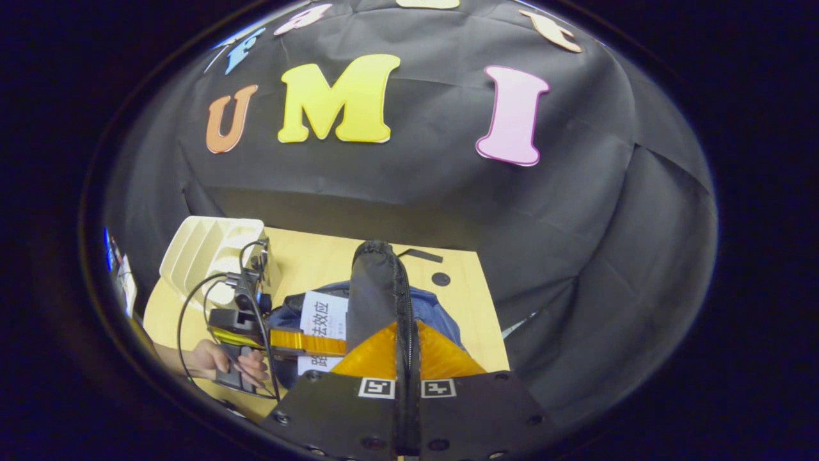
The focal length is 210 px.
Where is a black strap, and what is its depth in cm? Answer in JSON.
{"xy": [418, 255], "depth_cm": 67.8}
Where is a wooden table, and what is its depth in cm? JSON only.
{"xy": [313, 256], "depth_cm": 63.1}
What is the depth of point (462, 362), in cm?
8.6
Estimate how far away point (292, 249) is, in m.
0.65
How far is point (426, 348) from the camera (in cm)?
10.4
